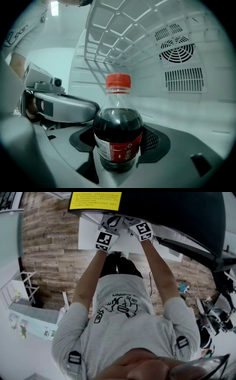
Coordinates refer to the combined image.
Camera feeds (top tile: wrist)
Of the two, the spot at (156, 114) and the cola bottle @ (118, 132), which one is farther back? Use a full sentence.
Between the cola bottle @ (118, 132) and the spot at (156, 114), the one that lies farther from the camera is the spot at (156, 114).
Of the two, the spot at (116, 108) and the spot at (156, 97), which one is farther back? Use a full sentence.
Between the spot at (156, 97) and the spot at (116, 108), the one that lies farther from the camera is the spot at (156, 97).
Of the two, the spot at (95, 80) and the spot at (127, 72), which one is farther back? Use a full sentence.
Between the spot at (127, 72) and the spot at (95, 80), the one that lies farther from the camera is the spot at (127, 72).
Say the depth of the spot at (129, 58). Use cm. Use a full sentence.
Relative to the camera, the spot at (129, 58) sits at a depth of 13.9 cm.
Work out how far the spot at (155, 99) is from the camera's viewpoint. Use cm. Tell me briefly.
The depth of the spot at (155, 99) is 13.5 cm.
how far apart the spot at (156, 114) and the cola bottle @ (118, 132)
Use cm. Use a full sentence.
From the spot at (156, 114) to the cola bottle @ (118, 132) it is 11.9 cm.
